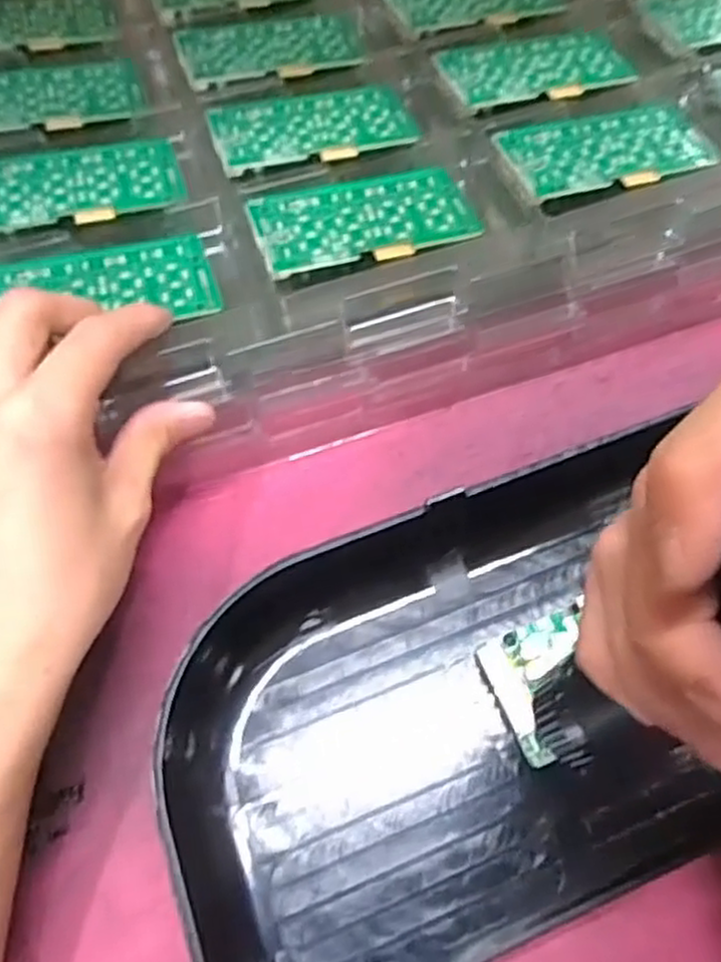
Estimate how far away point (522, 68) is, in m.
0.38
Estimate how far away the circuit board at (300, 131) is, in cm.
36.2
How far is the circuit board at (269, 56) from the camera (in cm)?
39.6
